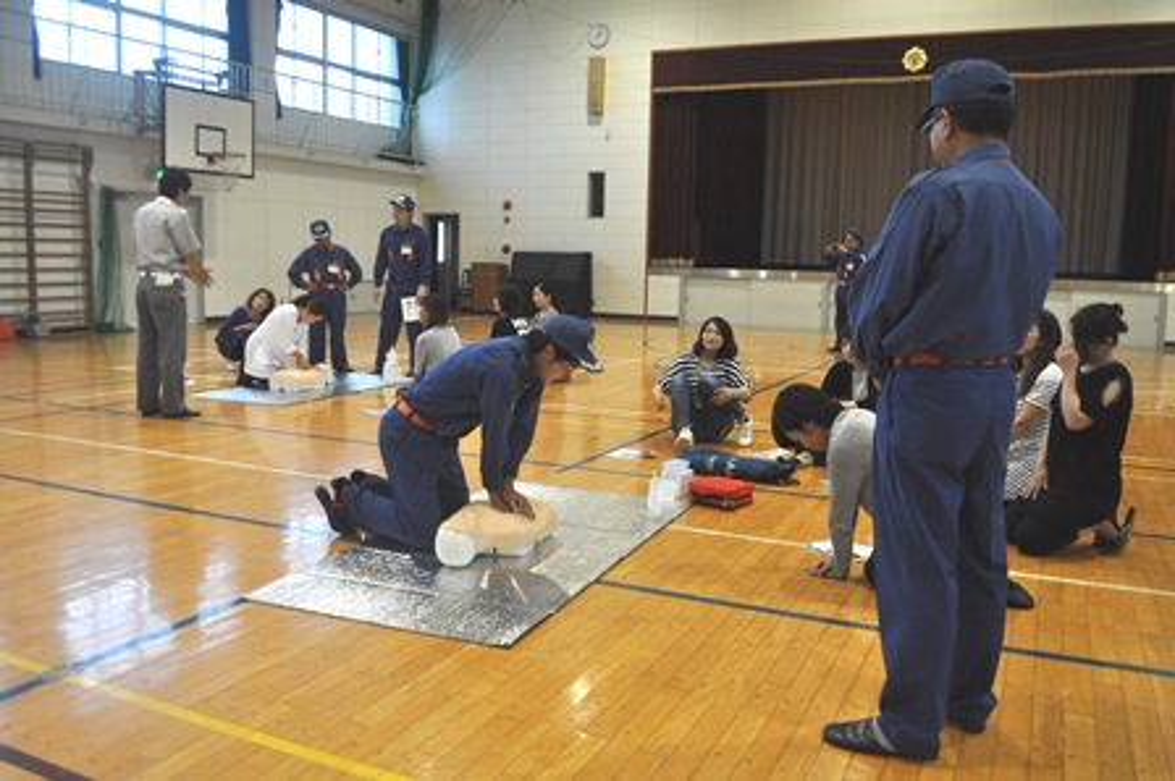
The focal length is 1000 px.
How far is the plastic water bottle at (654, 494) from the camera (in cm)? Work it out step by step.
Edges: (653, 475), (653, 514)
Actual span ≈ 20.2 cm
Span in pixels = 514 − 475 = 39 px
Depth = focal length × actual span ÷ span in pixels = 1000 × 20.2 ÷ 39 = 517.9 cm
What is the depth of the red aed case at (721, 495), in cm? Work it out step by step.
Edges: (689, 486), (753, 499)
Actual span ≈ 34.5 cm
Span in pixels = √((753 − 689)² + (499 − 486)²) = 65 px
Depth = focal length × actual span ÷ span in pixels = 1000 × 34.5 ÷ 65 = 530.8 cm
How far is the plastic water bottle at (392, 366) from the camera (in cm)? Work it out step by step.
Edges: (393, 348), (393, 384)
Actual span ≈ 35.8 cm
Span in pixels = 384 − 348 = 36 px
Depth = focal length × actual span ÷ span in pixels = 1000 × 35.8 ÷ 36 = 994.4 cm
